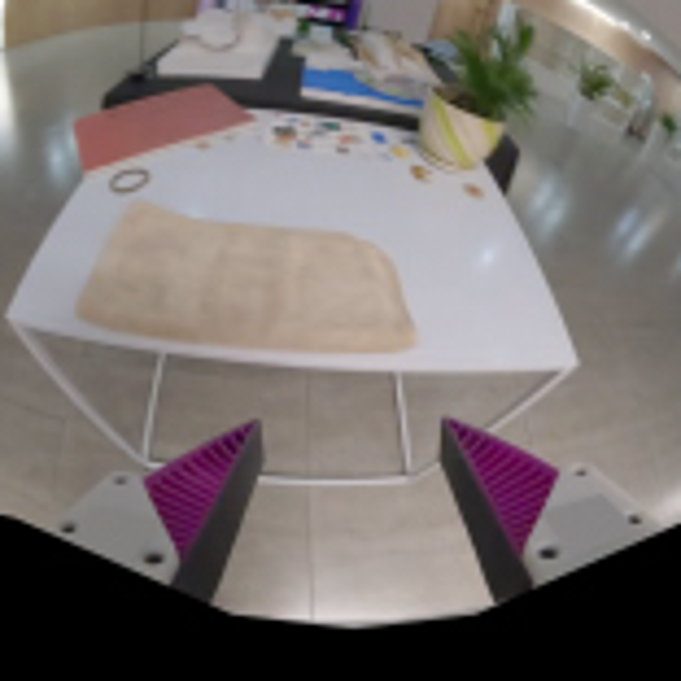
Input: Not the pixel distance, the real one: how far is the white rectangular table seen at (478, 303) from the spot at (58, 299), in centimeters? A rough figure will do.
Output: 58
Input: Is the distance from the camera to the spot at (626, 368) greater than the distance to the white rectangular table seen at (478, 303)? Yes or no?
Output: Yes.
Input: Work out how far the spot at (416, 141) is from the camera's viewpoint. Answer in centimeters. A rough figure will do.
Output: 77
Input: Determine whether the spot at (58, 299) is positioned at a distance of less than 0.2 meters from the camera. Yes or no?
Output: No.
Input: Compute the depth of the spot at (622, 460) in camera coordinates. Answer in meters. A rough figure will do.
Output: 1.32
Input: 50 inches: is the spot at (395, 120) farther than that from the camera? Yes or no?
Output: No.
